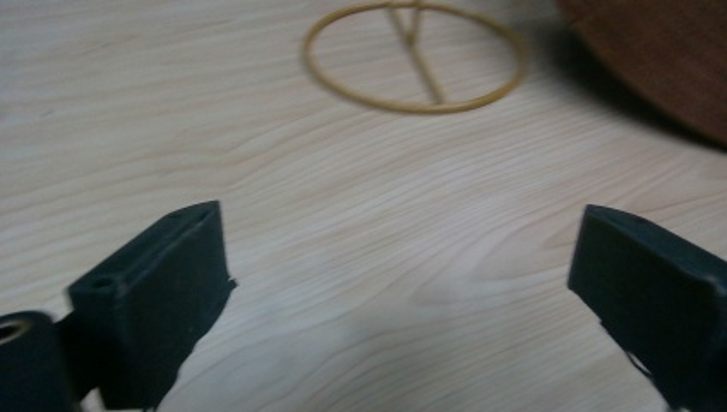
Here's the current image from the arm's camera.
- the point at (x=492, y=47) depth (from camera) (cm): 28
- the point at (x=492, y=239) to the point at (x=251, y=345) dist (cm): 11
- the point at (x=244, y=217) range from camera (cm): 17
